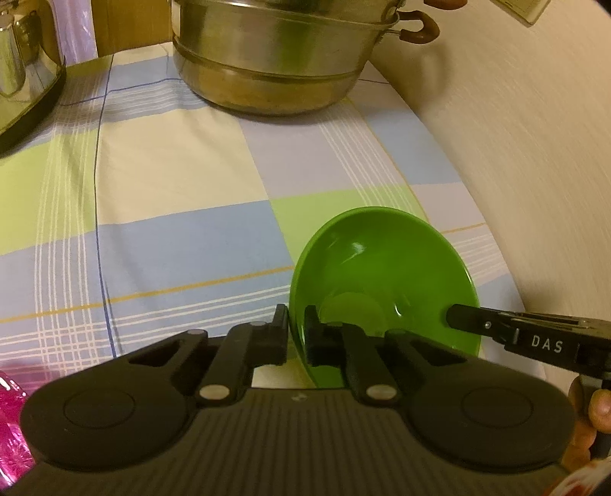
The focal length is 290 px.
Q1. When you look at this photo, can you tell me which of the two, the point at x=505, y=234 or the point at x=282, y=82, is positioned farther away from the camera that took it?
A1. point at x=505, y=234

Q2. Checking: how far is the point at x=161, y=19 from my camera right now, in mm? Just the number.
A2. 314

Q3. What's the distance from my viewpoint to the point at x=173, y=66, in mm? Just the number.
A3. 330

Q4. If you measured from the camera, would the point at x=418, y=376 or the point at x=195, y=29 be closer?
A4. point at x=418, y=376

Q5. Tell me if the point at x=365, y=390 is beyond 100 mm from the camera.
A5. no

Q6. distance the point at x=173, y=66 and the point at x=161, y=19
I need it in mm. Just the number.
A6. 111

